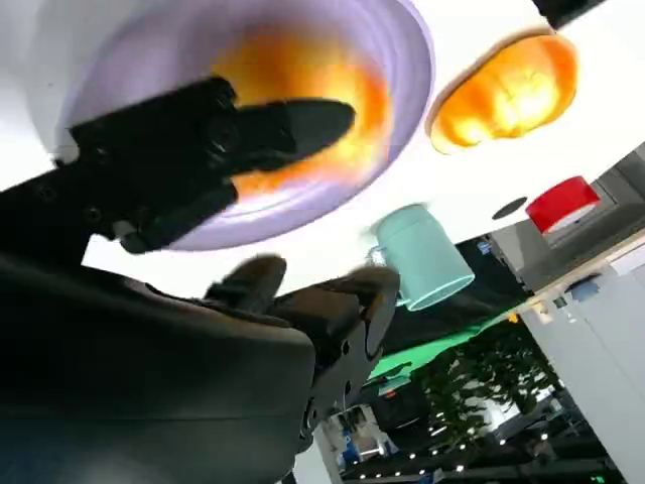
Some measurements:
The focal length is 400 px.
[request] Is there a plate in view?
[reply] Yes.
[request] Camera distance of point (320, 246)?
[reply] 423 mm.
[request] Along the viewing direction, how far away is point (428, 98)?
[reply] 225 mm.
